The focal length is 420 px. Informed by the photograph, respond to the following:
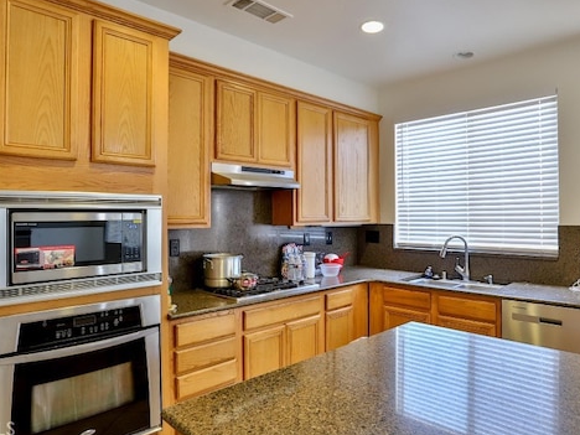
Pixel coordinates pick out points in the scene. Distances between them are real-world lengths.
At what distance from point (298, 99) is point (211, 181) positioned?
1087 millimetres

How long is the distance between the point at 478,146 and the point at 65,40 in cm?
305

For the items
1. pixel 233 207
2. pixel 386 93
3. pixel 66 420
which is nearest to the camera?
pixel 66 420

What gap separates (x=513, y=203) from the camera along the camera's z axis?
331cm

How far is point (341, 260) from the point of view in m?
3.79

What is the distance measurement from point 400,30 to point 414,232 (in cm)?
186

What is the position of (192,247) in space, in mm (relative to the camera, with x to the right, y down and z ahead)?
(-694, 214, 3087)

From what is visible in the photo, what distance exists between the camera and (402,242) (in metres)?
4.08

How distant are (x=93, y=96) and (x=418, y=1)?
1921 mm

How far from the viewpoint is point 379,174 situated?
4247 millimetres

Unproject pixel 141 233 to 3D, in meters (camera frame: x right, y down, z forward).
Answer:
(-0.75, 0.08, 2.21)

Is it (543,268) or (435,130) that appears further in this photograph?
(435,130)

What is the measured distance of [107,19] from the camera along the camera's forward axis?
7.06ft

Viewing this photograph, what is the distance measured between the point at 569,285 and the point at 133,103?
3158mm

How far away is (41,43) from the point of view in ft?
6.46

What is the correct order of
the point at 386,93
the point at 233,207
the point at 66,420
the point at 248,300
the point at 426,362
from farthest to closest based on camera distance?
1. the point at 386,93
2. the point at 233,207
3. the point at 248,300
4. the point at 66,420
5. the point at 426,362

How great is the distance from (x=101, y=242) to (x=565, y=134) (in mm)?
3202

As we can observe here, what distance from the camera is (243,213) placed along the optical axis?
3.40m

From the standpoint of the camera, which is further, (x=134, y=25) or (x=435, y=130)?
(x=435, y=130)

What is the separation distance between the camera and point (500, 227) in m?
3.39

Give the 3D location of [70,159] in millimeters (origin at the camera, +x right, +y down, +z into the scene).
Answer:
(-1018, -271, 2029)

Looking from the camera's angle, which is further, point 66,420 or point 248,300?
point 248,300

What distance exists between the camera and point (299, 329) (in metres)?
3.00
